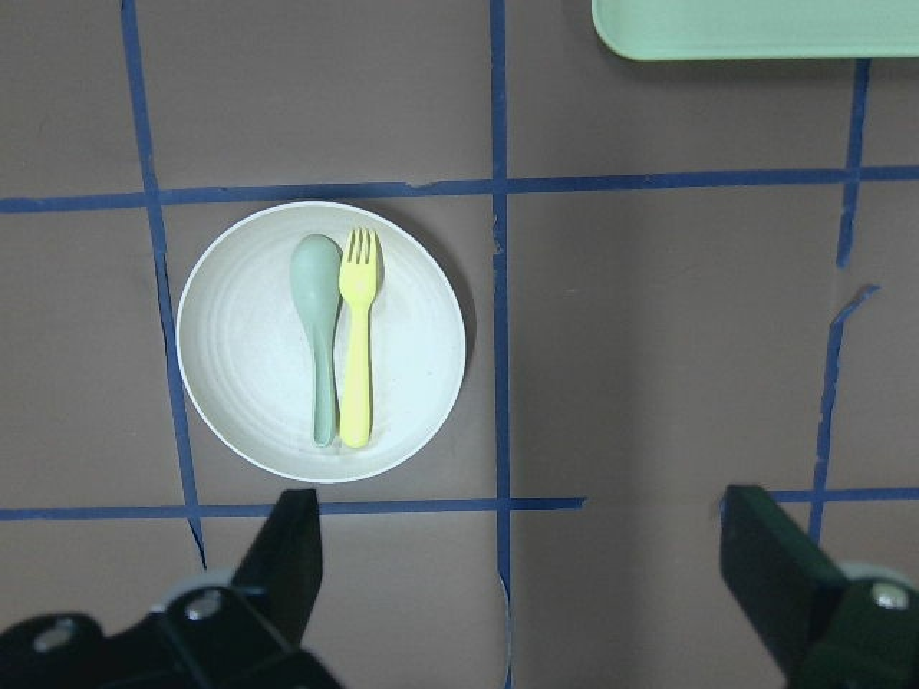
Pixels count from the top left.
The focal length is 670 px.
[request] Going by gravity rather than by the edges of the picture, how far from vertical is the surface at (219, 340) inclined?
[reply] 58°
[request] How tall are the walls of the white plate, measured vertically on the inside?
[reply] 2.4 cm
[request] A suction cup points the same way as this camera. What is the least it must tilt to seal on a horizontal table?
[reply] 13°
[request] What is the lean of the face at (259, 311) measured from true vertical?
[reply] 84°
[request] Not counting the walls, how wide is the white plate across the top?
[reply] 18.8 cm
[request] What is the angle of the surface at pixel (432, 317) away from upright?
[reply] 71°
